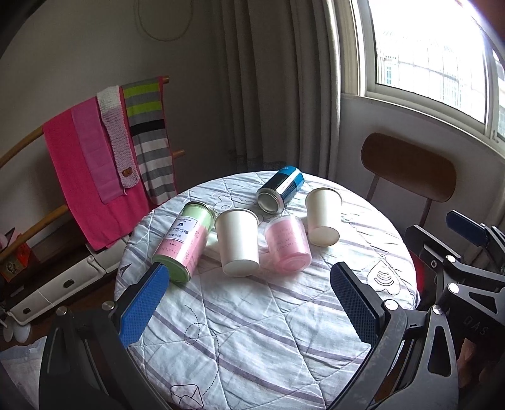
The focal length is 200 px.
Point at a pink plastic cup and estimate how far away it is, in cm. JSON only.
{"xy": [288, 248], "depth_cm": 25.0}
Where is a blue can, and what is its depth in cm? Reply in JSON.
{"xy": [279, 189], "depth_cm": 36.6}
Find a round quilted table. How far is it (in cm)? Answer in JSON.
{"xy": [252, 331], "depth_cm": 20.5}
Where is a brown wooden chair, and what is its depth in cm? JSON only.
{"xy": [409, 167], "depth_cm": 54.9}
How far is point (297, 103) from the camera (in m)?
0.83
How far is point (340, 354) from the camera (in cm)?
16.0
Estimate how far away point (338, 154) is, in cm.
85.7
